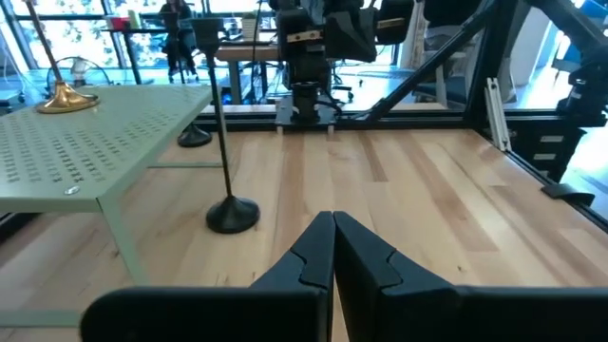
<question>Is the gripper to the left of the black holder at (233, 215) in the image?</question>
<answer>Nope.</answer>
<question>Give the along-axis distance from the fingertip plane to the black holder at (233, 215). [centimetres]</question>
<answer>Around 25.9 centimeters.</answer>
